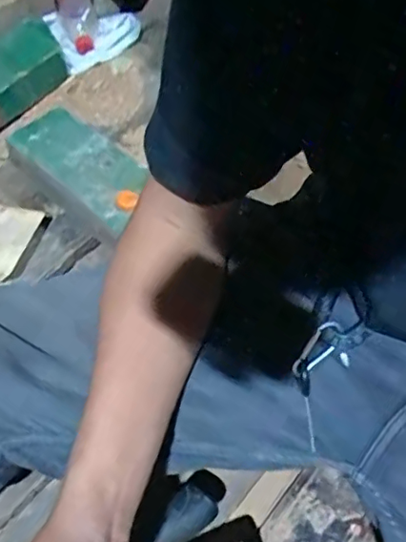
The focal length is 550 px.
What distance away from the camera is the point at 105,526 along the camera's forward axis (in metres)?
0.308

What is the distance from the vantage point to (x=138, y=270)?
1.264 ft

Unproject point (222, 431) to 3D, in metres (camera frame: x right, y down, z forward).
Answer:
(0.015, 0.122, 0.412)

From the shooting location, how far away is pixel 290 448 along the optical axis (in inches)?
15.78

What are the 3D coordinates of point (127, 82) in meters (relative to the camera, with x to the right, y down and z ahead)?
(-0.131, -0.324, 0.956)

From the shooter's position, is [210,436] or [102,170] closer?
[210,436]

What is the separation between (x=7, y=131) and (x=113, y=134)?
6.81 inches

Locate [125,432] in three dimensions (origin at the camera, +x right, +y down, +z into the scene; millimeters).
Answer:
(-48, 101, 337)

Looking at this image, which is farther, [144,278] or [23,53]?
[23,53]

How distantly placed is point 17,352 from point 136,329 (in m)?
0.125

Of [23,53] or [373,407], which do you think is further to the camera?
[23,53]

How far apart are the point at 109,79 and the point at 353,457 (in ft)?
2.568

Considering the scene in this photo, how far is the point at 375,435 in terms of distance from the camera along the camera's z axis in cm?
37.4

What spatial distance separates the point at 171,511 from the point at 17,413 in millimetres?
150

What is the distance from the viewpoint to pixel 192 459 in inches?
16.73

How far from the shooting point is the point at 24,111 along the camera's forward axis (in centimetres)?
89.4

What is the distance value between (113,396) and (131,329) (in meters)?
0.047

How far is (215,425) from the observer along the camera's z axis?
41.3 cm

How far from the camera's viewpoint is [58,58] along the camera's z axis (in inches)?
36.20

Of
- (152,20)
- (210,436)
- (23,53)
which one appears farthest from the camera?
(152,20)

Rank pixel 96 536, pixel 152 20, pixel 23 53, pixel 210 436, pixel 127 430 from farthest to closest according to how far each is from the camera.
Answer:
pixel 152 20 > pixel 23 53 > pixel 210 436 > pixel 127 430 > pixel 96 536

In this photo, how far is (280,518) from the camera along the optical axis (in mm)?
517

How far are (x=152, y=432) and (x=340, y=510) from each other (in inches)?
10.33
